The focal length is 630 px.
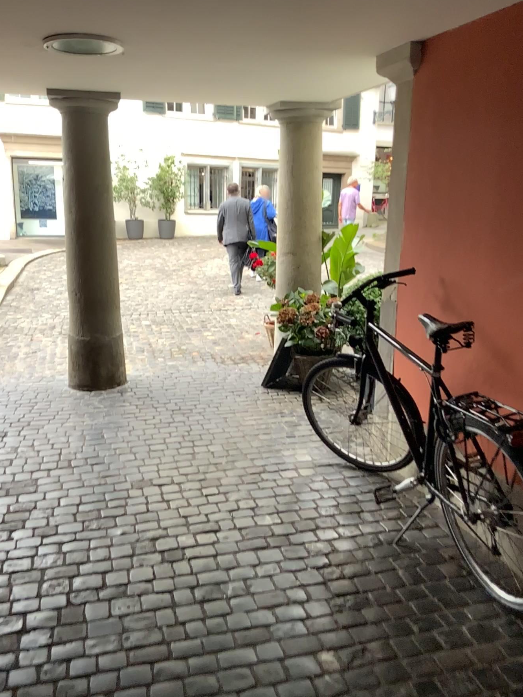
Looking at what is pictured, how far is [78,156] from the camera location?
14.7ft

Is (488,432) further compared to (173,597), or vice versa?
(173,597)

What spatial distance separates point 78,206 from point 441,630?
3.68 meters

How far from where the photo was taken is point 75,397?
15.1 feet

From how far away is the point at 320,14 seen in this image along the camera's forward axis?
2.46m

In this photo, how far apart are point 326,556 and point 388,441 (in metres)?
1.14

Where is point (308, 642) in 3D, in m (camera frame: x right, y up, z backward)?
(0.16, -0.97, -2.07)

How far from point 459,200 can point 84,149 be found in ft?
9.35

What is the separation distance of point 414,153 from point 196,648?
94.1 inches

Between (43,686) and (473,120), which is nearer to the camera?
(43,686)

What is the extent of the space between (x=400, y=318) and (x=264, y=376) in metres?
1.79

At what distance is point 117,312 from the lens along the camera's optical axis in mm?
4900

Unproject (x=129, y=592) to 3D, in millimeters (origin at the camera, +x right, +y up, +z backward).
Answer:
(-491, -901, -2313)

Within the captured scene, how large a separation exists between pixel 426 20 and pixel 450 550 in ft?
7.15

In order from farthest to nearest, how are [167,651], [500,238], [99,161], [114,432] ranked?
[99,161] > [114,432] > [500,238] > [167,651]

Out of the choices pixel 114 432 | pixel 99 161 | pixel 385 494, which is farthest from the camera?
pixel 99 161

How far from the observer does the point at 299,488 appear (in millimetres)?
3199

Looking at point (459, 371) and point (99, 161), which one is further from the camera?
point (99, 161)

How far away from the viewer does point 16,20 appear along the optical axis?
8.32 ft

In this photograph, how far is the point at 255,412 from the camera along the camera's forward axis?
4373 mm

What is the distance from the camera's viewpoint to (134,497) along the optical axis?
3.08 m

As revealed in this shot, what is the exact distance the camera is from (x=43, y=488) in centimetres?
316

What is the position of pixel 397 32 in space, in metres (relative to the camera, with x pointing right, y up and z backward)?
(0.59, 1.37, -2.71)
